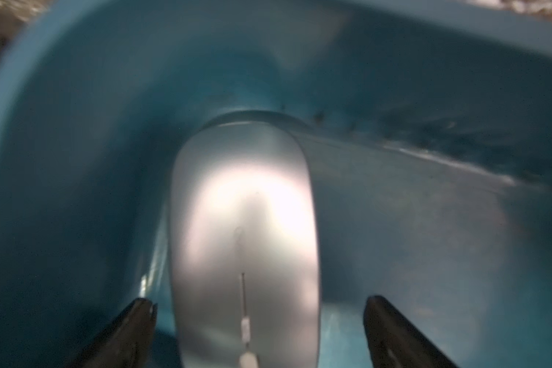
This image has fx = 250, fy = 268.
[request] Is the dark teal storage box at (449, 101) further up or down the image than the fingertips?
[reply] up
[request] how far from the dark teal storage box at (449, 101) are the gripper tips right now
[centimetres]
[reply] 9 centimeters
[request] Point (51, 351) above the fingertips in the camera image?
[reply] no
